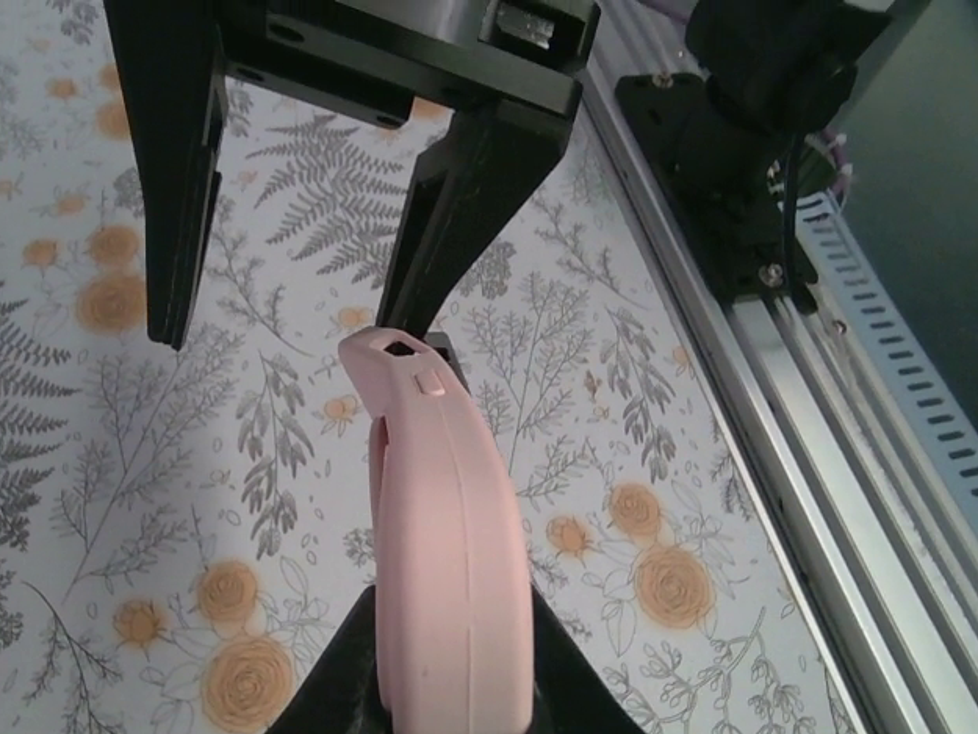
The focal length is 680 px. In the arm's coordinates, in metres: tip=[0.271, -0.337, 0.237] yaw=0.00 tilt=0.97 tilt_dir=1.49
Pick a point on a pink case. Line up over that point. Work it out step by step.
Pink case: at (449, 539)
Going straight down, the gripper lands at: (449, 618)
Offset right in the image ≈ -0.003 m
Offset up in the image ≈ 0.000 m
Image right, in the arm's axes = (cos(yaw), sin(yaw)) = (cos(0.00), sin(0.00)) = (1.000, 0.000)
Image up, in the arm's axes = (-sin(yaw), cos(yaw)) = (0.000, 1.000)
Move = offset right × image right + offset up × image up = -0.003 × (1.000, 0.000) + 0.000 × (0.000, 1.000) = (-0.003, 0.000) m
Goal = tip + move = (0.271, -0.337) + (-0.003, 0.000) = (0.268, -0.337) m
Length of the move = √((-0.003)² + 0.000²) = 0.003 m
Lined up before moving (within 0.02 m)? 0.003 < 0.02, so yes
